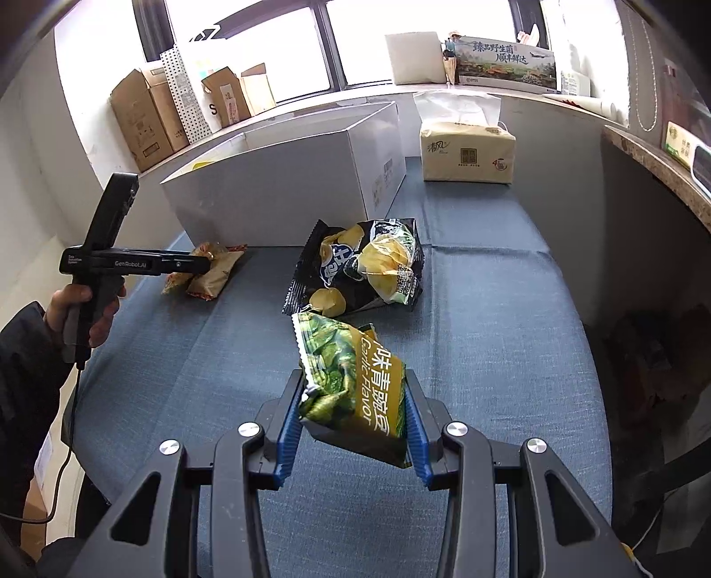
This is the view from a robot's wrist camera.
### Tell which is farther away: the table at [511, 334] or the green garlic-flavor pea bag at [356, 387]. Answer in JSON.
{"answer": "table"}

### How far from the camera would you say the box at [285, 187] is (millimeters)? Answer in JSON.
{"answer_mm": 242}

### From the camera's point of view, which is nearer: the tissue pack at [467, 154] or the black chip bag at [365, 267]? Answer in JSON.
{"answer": "black chip bag"}

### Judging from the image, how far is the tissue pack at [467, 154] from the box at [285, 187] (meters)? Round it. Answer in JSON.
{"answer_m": 0.25}

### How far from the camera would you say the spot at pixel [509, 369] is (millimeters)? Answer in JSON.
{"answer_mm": 156}

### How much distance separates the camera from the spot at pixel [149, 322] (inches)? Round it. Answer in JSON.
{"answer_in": 11}

